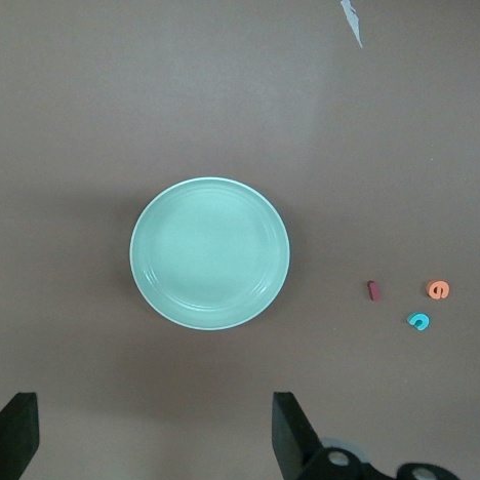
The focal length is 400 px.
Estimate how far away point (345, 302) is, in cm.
53.0
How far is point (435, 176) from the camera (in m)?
0.482
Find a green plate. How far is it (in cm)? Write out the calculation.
Position in the image: (211, 246)
Edges: (130, 253), (288, 253)
Size in pixels = 288 − 130 = 158 px
Real size ≈ 19.6 cm
Depth = focal length × real size / size in pixels = 400 × 19.6 / 158 = 49.6 cm
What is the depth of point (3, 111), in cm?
48.1
